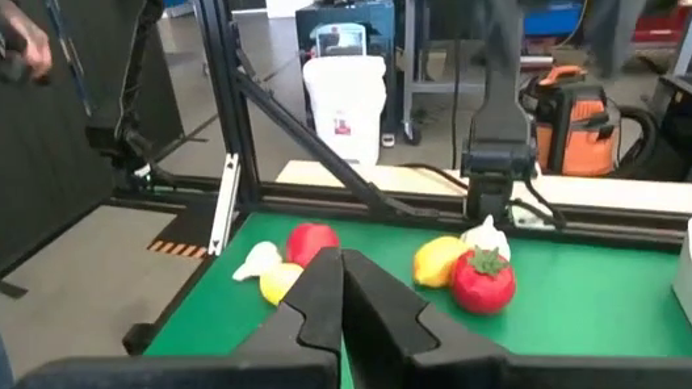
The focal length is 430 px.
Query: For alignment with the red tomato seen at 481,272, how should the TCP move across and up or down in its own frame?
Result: right 17.9cm, down 18.2cm
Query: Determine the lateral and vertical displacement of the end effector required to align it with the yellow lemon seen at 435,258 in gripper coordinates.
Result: right 14.4cm, down 18.8cm
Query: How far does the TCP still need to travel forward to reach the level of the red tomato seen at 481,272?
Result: 29.8cm
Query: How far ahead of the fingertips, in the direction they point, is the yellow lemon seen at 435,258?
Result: 34.1cm
